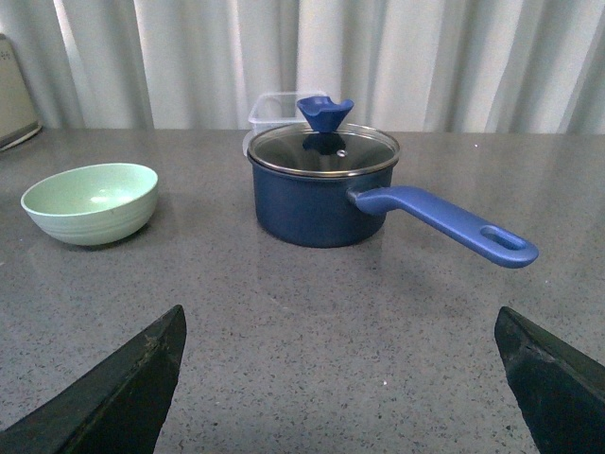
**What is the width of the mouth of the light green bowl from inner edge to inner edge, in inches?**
5 inches.

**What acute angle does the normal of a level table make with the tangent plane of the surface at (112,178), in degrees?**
18°.

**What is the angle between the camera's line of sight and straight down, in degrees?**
60°.

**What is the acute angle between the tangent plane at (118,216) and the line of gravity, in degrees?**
16°.

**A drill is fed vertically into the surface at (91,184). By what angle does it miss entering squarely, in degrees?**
70°.

